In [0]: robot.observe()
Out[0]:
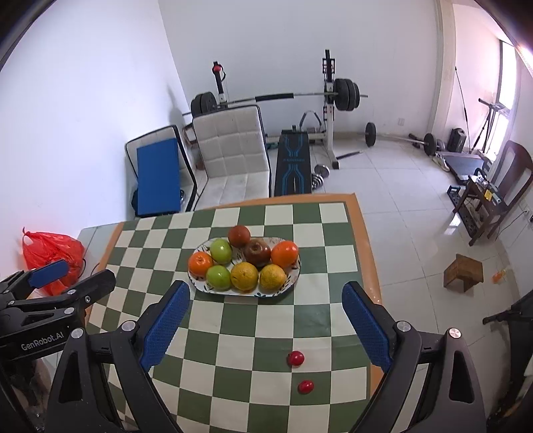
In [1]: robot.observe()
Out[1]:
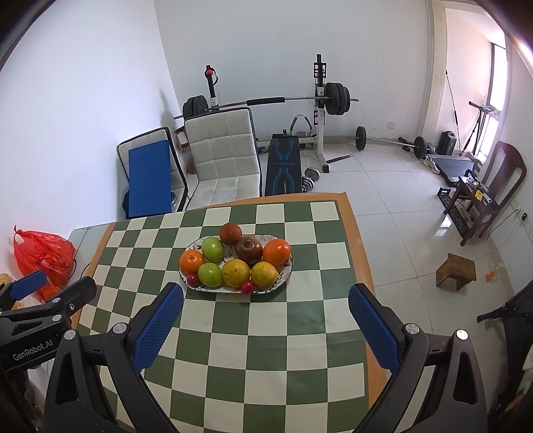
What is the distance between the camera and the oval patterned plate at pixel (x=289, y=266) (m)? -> 0.44 m
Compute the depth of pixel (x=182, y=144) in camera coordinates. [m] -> 1.85 m
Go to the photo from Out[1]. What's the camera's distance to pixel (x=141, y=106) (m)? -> 1.19 m
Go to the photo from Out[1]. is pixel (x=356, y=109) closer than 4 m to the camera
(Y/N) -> Y
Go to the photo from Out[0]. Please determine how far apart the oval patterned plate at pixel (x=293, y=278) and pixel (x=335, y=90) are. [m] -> 1.71 m
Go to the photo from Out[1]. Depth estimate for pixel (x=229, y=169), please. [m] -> 1.18 m
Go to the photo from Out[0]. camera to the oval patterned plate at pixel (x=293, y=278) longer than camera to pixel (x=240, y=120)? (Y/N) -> N
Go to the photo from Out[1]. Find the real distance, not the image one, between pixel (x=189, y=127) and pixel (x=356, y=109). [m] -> 1.83 m
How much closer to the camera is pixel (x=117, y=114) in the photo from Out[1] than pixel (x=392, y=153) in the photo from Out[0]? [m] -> 0.93 m
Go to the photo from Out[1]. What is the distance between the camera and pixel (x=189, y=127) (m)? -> 0.99 m
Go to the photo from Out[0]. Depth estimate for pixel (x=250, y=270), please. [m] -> 0.41 m
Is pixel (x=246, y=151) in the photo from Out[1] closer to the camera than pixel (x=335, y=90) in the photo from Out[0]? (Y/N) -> Y
